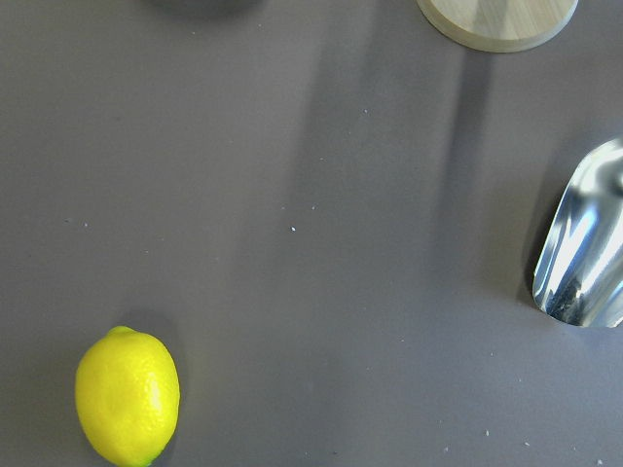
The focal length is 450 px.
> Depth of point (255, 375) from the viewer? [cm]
33.5
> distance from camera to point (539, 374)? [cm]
33.5
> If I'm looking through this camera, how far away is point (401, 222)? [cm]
36.1
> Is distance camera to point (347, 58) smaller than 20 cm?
no
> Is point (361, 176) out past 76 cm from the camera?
no
